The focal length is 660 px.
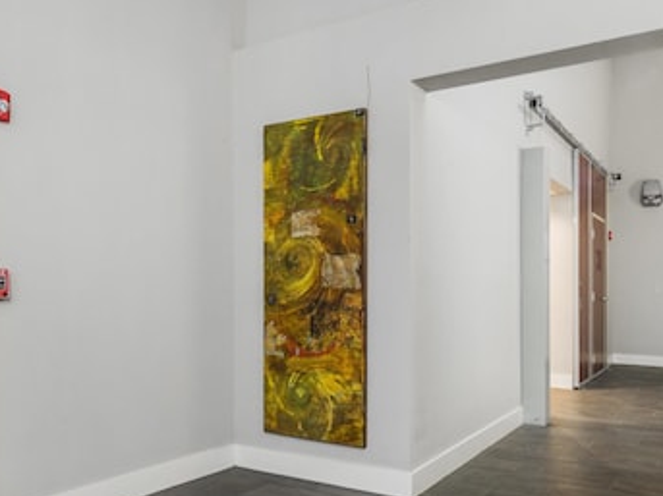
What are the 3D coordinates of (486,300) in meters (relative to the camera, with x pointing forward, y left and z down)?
(4.88, -1.16, 0.39)

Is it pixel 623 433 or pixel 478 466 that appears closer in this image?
pixel 478 466

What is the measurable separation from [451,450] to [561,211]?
13.1ft

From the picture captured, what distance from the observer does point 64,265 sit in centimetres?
342

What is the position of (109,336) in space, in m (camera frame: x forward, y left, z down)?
(3.62, 1.19, 0.47)

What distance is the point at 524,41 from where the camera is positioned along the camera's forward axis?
3194mm

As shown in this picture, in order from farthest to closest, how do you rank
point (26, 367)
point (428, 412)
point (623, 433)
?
1. point (623, 433)
2. point (428, 412)
3. point (26, 367)

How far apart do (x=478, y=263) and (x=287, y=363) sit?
63.1 inches

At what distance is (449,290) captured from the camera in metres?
4.24

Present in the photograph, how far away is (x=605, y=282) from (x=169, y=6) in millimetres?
7351

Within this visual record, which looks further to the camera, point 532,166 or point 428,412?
point 532,166

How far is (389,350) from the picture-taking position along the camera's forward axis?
373 centimetres

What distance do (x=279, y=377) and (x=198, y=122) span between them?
168cm

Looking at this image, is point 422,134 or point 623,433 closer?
point 422,134

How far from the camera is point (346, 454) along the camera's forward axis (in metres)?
3.88

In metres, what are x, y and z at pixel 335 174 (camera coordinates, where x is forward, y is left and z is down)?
(3.88, -0.03, -0.44)

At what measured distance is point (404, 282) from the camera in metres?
3.67

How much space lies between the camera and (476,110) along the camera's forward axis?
187 inches

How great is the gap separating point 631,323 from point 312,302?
692 centimetres

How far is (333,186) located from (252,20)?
1.48 metres

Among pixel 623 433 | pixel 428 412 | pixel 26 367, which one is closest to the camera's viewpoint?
pixel 26 367

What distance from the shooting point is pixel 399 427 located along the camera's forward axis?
3698 mm

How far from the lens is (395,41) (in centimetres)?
369
